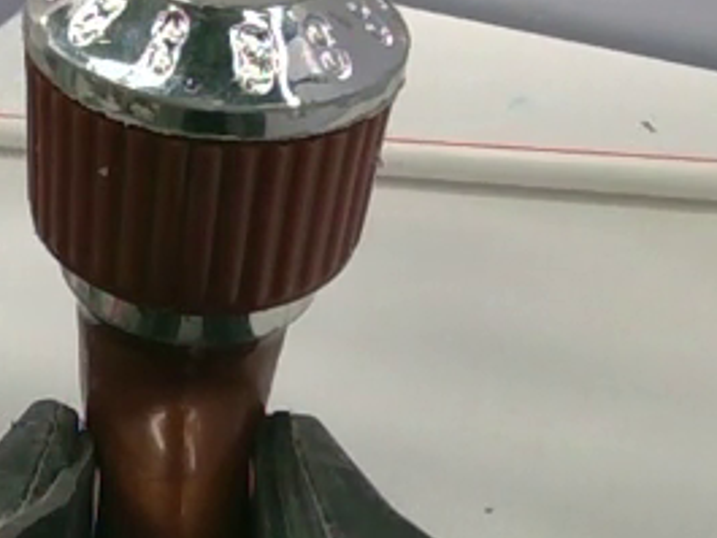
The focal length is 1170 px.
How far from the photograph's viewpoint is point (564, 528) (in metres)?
0.548

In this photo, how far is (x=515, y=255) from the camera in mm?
675

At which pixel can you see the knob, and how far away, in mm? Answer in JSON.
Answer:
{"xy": [215, 31], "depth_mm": 98}

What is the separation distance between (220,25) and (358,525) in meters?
0.044

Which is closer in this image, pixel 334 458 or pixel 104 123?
pixel 104 123

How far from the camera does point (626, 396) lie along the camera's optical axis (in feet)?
1.966

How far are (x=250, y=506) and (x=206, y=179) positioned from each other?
4.2 cm

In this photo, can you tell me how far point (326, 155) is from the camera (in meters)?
0.103

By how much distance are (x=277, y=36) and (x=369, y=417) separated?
512 millimetres

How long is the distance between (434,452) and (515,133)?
0.248m

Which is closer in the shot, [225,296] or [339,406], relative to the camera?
[225,296]

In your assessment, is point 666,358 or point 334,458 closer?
point 334,458

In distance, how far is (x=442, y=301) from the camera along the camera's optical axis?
25.81 inches

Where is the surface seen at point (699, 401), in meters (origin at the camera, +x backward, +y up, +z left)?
(-0.593, -0.065, -0.163)

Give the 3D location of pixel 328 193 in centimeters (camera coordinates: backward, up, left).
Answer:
(-10.7, 0.7, 0.3)

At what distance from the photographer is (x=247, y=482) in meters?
0.126

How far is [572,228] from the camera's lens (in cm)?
68.5

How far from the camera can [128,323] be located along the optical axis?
0.113 meters
